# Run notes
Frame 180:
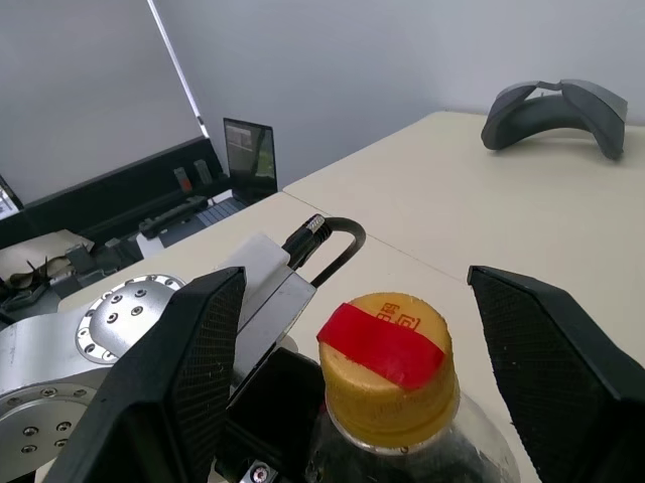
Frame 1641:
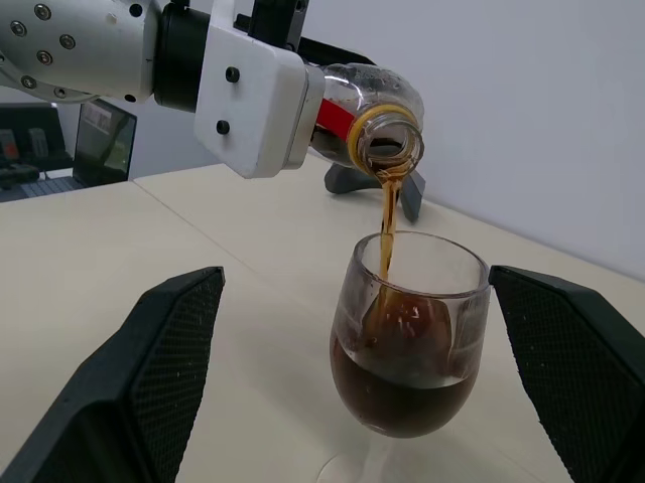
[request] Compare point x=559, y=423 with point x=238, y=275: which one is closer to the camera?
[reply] point x=559, y=423
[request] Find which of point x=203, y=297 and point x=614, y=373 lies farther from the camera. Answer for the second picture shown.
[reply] point x=203, y=297
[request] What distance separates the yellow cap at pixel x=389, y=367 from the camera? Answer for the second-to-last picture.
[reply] about 82 millimeters
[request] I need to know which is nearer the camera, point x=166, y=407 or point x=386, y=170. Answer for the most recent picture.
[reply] point x=166, y=407
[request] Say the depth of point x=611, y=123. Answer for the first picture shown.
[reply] about 458 millimeters
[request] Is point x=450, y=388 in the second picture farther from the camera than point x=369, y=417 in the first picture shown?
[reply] yes
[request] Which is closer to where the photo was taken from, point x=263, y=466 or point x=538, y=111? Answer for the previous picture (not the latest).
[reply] point x=263, y=466
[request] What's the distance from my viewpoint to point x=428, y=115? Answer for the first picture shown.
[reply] about 796 millimeters
